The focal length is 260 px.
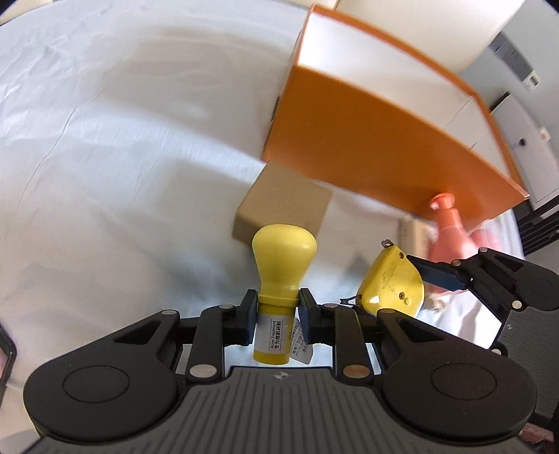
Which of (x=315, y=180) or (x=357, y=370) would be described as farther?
(x=315, y=180)

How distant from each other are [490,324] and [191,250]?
1.214ft

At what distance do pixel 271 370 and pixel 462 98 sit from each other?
46.1 cm

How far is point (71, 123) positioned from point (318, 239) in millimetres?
296

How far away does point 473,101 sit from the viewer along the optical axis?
29.3 centimetres

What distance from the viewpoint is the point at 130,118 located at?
22.4 centimetres

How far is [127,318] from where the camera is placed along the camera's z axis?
0.157 meters

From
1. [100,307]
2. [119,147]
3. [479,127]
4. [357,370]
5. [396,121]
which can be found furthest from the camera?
[479,127]

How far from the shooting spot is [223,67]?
296 mm

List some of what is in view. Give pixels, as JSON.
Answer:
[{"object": "loose paper tag", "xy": [301, 344]}]

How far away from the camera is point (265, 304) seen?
0.132 metres

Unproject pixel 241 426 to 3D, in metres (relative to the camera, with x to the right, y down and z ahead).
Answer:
(-0.008, 0.040, 0.042)

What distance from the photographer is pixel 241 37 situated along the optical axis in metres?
0.347

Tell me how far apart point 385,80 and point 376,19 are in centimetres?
38.9

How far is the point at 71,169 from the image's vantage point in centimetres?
18.3

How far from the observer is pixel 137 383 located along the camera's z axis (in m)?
0.050

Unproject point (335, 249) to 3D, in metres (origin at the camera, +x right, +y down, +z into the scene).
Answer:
(0.049, 0.014, 0.230)

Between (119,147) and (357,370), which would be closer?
(357,370)
